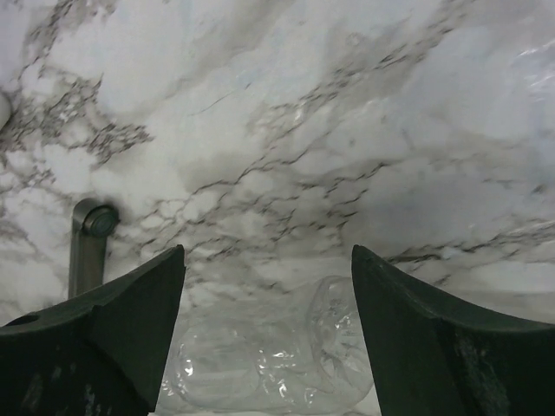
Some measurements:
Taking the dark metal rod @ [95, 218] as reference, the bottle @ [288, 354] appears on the right side in the photo.
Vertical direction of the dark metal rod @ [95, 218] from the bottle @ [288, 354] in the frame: up
